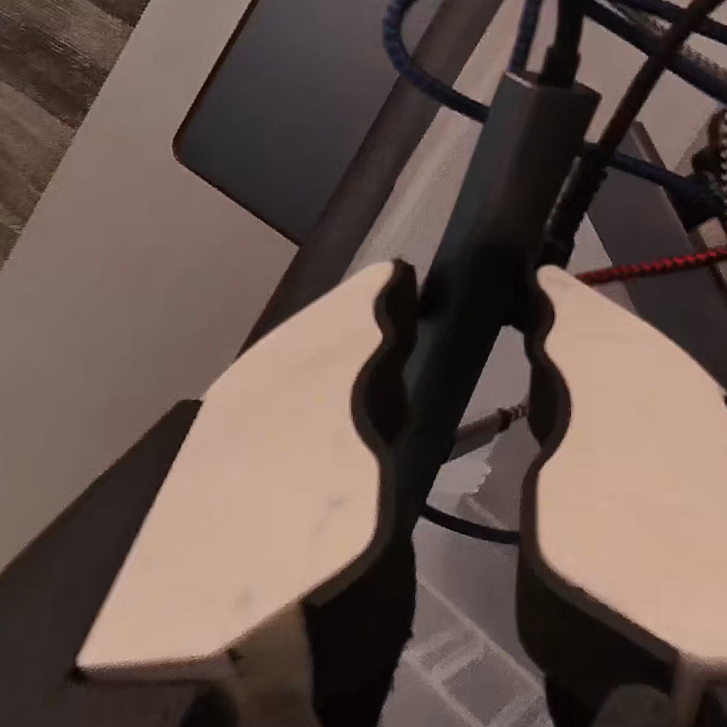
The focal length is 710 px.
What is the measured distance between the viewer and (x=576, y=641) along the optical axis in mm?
69

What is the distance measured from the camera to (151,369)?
32.8 cm

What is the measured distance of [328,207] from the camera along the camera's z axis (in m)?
0.286

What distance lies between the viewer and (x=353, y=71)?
28.6 centimetres

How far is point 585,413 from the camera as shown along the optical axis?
88mm

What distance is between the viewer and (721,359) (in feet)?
0.478

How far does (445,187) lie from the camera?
0.258 metres

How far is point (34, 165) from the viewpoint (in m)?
1.632

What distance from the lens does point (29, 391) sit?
0.369 meters
